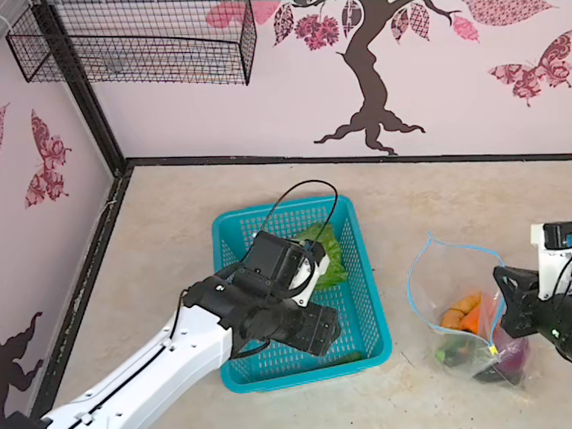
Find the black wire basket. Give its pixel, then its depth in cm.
(119, 24), 96.5 cm
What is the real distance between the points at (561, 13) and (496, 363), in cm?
65.6
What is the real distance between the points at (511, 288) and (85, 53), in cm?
92.4
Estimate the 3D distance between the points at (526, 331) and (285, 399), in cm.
43.2
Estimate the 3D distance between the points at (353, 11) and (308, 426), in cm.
73.6
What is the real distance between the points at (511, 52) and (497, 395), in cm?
65.3
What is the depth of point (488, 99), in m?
1.167
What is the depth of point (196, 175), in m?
1.229
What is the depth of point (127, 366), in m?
0.495
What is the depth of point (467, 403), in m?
0.888
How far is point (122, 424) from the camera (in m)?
0.453
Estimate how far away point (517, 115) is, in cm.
120.1
